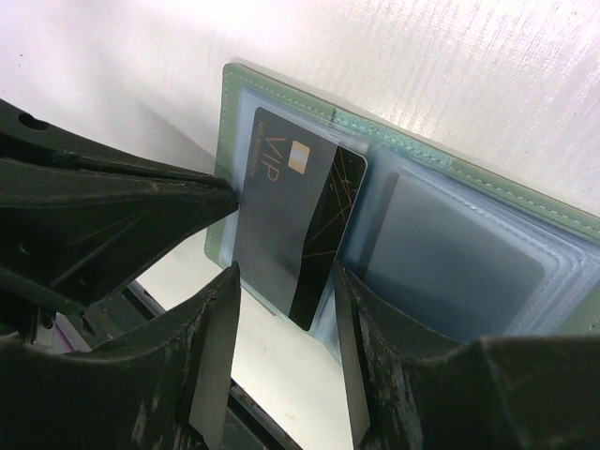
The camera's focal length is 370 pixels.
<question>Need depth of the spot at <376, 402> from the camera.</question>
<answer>7.3 centimetres.</answer>
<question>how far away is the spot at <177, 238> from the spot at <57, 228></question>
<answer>~4.6 centimetres</answer>
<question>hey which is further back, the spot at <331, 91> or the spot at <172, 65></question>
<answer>the spot at <172, 65></answer>
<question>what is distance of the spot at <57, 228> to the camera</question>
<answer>Approximately 13.4 centimetres.</answer>
